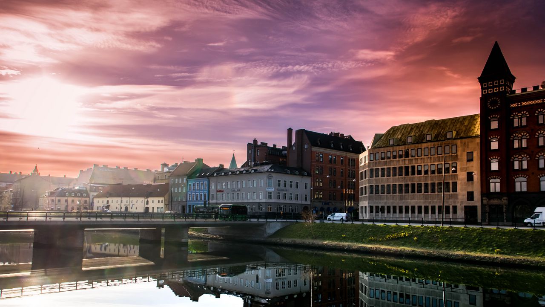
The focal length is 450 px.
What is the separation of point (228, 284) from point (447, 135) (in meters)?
51.9

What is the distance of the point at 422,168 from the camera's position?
7938cm

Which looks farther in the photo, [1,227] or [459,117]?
[459,117]

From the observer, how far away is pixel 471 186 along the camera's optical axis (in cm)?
7188

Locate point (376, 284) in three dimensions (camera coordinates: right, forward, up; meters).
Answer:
(9.23, 39.72, -11.57)

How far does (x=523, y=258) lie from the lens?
155 ft

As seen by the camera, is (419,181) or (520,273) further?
(419,181)

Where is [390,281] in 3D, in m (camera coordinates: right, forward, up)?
(10.76, 40.81, -11.65)

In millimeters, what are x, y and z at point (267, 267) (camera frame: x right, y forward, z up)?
(-595, 50062, -12726)

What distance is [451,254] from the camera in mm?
52938

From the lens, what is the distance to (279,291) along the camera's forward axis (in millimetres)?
37750

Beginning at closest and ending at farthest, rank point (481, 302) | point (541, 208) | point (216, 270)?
point (481, 302) → point (216, 270) → point (541, 208)

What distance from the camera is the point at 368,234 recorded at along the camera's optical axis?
66.1 m

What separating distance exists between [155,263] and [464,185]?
49.8m

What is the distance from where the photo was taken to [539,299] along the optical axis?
1277 inches

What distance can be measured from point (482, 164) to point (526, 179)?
6.60 metres

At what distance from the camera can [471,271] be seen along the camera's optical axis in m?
45.2

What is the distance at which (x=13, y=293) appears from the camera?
108ft

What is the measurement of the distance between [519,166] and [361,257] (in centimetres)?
2905

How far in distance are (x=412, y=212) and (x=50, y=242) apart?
57755 millimetres

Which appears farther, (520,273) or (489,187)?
(489,187)

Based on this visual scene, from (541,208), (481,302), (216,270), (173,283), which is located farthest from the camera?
(541,208)

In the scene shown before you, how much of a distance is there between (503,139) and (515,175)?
5647mm
